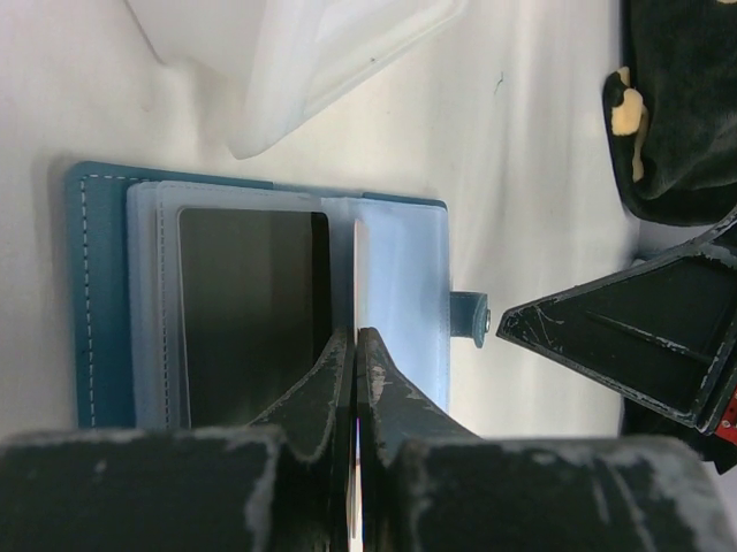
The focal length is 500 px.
### Tell me the distance between the camera and the surface at <693, 266>. (Unit: centimetres)
18.3

### Is distance camera to the surface at <395, 258> smaller than 50 centimeters?
Yes.

### How far is the surface at <377, 434> from where the picture was taken (centimetres)?
7.4

